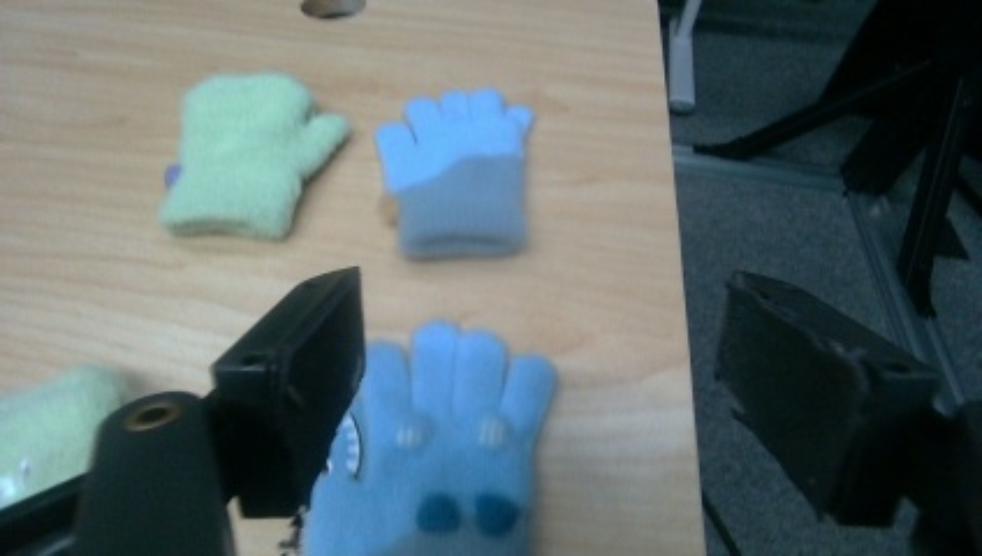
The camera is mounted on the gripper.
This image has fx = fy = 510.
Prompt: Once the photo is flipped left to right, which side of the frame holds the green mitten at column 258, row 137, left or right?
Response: right

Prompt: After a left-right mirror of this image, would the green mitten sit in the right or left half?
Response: right

